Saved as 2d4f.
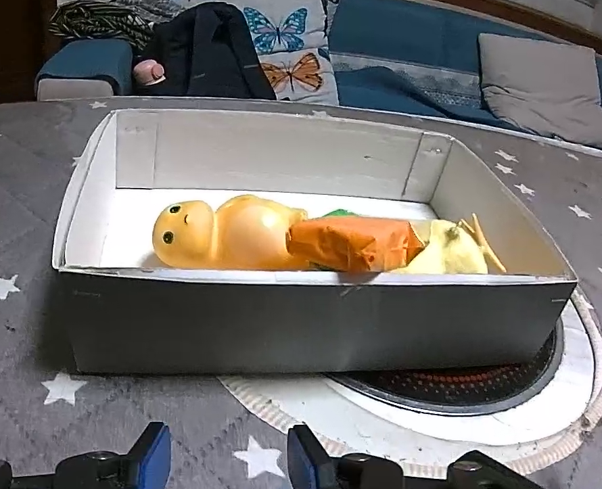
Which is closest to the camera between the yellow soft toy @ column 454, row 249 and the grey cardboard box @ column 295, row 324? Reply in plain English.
The closer one is the grey cardboard box.
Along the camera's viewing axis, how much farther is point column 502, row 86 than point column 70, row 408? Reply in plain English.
About 1661 mm further away.
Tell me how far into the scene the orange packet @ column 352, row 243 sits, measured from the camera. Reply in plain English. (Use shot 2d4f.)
About 221 mm from the camera.
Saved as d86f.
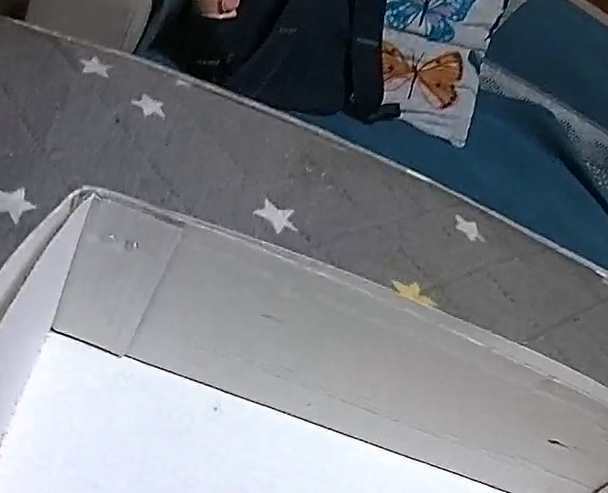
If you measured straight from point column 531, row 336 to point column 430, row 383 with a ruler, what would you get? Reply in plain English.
Roughly 163 mm.
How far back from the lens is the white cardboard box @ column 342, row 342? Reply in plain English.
238 mm, roughly.
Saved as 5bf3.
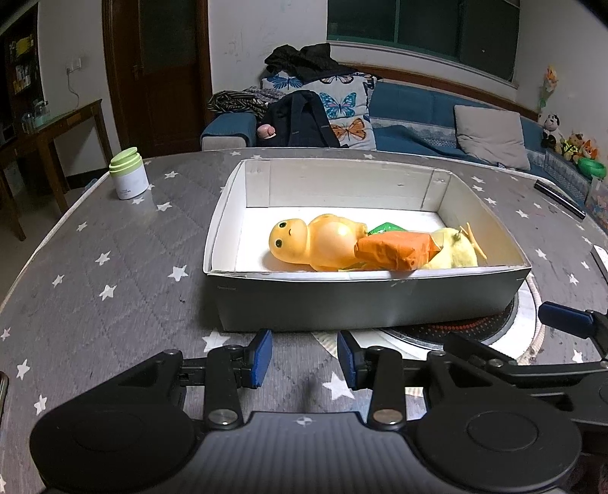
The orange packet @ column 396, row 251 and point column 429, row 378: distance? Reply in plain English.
I'd say 109 mm.
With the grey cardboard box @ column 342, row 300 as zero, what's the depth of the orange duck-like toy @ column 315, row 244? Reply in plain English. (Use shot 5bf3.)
55 mm, approximately.
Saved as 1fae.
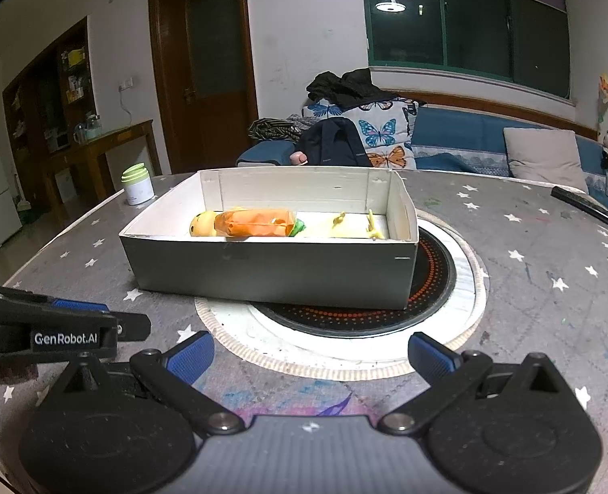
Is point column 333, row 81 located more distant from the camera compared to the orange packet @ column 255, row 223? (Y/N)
Y
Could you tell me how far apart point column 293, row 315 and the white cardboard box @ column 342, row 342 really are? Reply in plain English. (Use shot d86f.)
roughly 21 mm
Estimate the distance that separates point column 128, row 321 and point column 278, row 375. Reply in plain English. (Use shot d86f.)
Around 59 mm, point to point.
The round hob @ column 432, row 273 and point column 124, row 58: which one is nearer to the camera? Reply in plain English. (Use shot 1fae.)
Closer: the round hob @ column 432, row 273
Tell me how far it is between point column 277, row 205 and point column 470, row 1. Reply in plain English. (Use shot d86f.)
My estimate is 1222 mm.
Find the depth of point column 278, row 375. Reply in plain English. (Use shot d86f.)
Approximately 248 mm.
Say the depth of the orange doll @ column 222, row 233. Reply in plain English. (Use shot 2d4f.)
About 288 mm from the camera.
